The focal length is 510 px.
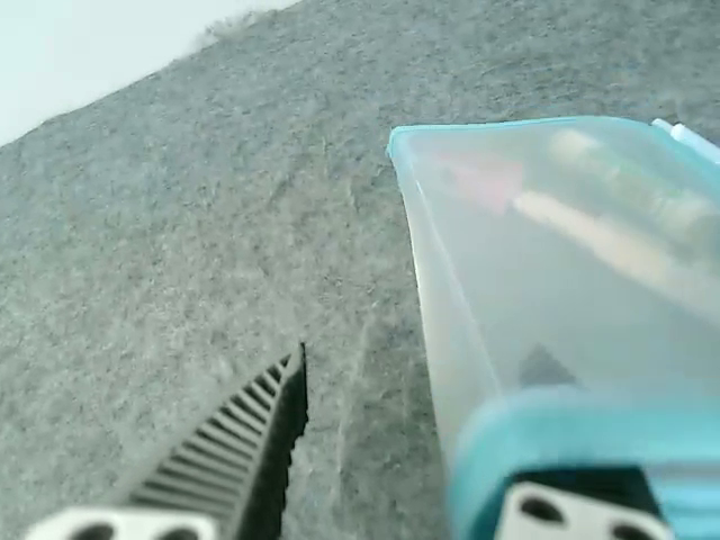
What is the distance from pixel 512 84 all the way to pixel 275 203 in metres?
0.144

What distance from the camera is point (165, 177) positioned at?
1.003ft

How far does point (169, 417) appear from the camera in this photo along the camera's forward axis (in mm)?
220

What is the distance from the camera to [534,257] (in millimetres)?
166

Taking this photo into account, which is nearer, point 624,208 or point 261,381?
point 261,381

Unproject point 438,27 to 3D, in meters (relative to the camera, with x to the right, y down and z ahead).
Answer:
(0.051, -0.153, 0.321)

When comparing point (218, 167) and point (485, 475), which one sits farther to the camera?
point (218, 167)

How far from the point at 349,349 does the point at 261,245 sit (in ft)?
0.252

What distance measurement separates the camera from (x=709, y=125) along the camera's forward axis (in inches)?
9.02

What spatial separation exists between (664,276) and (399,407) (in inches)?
4.02

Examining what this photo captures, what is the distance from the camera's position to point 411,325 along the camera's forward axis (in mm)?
214

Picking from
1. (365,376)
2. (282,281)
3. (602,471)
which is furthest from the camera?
(282,281)

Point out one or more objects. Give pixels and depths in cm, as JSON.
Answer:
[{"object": "pouch", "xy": [563, 281], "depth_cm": 15.8}]

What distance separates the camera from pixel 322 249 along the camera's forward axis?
0.247 m

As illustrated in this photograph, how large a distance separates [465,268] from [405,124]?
0.139 metres

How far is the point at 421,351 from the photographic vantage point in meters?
0.207

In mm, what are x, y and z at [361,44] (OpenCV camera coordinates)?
(3, -149, 334)

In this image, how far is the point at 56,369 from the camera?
9.79 inches
